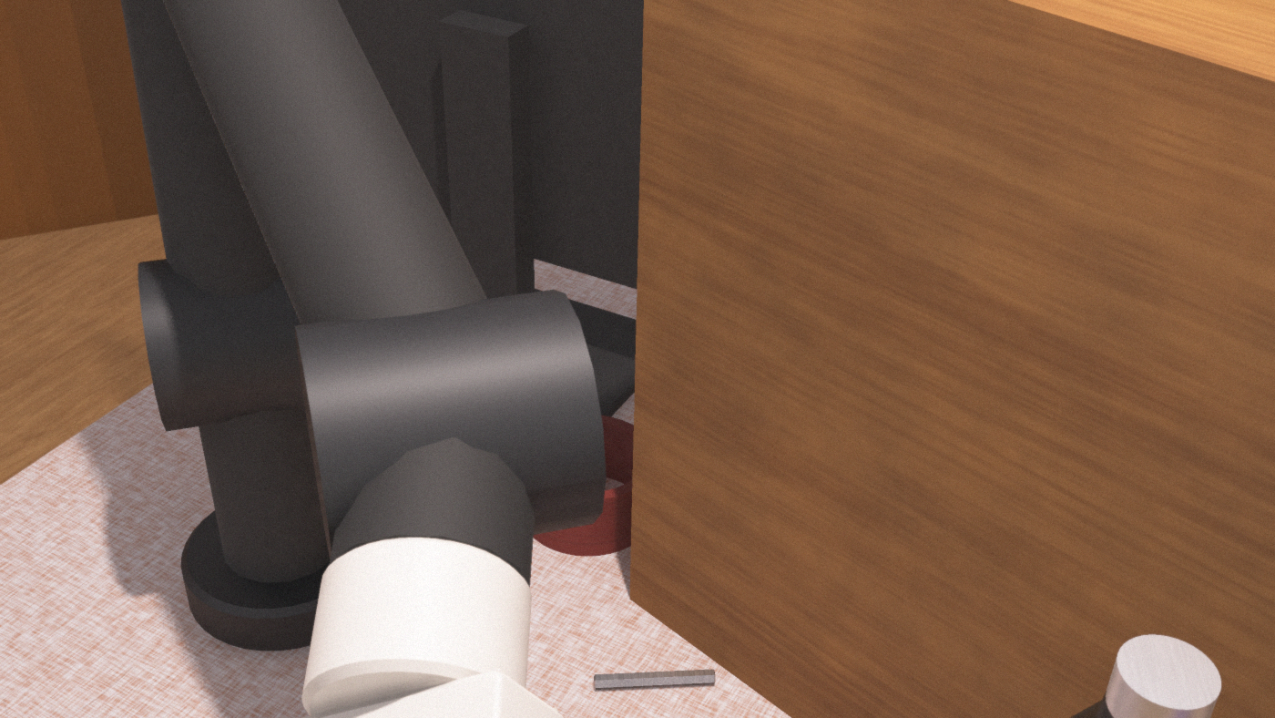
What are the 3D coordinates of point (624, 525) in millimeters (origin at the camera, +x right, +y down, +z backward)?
(-9, 108, -902)

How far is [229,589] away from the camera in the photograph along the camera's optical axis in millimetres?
826

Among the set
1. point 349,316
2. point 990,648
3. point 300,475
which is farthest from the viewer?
point 300,475

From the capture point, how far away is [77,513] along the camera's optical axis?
3.060 ft

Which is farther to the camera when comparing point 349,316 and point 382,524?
point 349,316

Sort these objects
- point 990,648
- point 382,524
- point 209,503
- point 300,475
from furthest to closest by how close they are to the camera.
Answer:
point 209,503 > point 300,475 > point 990,648 > point 382,524

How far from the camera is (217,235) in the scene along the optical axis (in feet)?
2.36

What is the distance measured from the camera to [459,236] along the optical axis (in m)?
1.02

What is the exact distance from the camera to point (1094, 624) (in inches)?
23.84

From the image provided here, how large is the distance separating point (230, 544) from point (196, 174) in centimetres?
23.5

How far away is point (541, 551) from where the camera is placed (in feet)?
2.99

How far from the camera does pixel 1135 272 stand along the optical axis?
523 millimetres

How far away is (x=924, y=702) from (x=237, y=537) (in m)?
0.40

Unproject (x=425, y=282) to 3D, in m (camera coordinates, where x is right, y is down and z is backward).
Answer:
(-0.081, -0.030, -0.531)

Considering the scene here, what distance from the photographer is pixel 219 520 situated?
0.82m

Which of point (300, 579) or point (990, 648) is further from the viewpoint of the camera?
point (300, 579)

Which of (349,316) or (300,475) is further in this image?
(300,475)

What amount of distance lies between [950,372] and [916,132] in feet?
0.36

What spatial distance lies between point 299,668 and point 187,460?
0.748 ft

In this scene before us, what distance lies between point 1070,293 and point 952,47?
108 millimetres

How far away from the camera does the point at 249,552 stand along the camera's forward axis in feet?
2.69

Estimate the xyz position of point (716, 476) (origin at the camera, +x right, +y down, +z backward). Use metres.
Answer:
(0.043, 0.064, -0.761)

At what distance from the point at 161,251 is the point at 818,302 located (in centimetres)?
261.4
